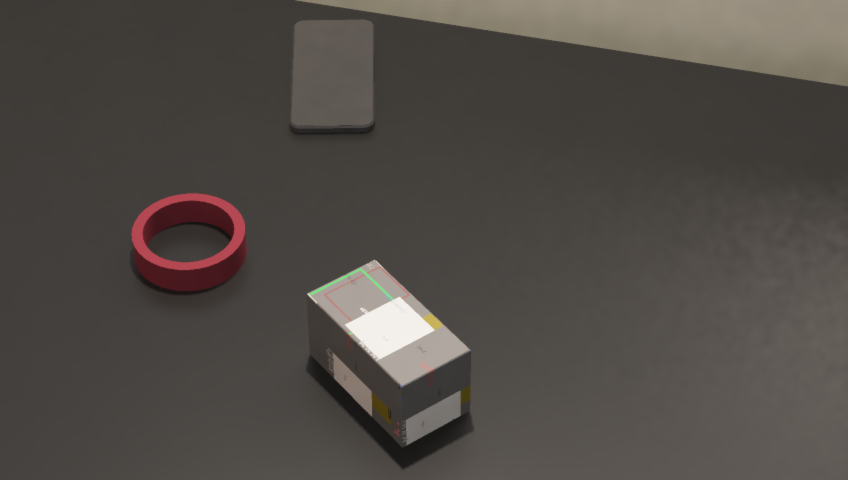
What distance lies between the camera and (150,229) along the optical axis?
6.402 feet

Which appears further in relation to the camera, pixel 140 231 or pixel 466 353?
pixel 140 231

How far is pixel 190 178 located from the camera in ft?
6.61

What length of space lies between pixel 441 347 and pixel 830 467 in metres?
0.31

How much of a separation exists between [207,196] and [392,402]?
0.985 feet

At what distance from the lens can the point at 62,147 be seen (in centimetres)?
204.6

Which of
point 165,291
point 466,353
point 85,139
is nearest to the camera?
point 466,353

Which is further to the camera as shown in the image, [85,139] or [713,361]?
[85,139]

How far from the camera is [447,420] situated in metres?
1.80

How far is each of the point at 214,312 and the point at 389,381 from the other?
208 mm

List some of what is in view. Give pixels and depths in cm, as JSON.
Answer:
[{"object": "phone", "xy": [332, 76], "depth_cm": 210.5}]

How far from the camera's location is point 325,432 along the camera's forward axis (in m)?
1.80

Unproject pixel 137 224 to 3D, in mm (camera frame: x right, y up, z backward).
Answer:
(-238, 13, -1936)

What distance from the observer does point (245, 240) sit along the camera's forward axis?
1.94 meters

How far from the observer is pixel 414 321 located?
1.79 meters

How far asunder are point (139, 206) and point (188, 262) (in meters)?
0.11

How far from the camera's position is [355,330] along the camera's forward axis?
70.13 inches

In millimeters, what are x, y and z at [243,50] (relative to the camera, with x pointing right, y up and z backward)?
(-166, 175, -2147)
